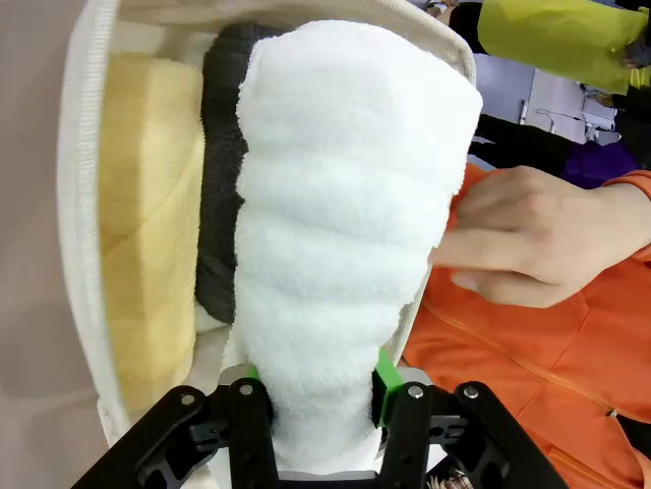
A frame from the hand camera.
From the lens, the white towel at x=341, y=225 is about 95 mm away.
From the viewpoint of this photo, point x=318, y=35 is 87 mm away.
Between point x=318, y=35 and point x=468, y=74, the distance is 165 mm.
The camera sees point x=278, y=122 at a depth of 94 mm.
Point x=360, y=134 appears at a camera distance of 89 mm.
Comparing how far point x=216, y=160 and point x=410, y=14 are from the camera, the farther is point x=216, y=160.
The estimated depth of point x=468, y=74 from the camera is 209 mm.
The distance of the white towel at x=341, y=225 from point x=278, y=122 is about 32 mm.
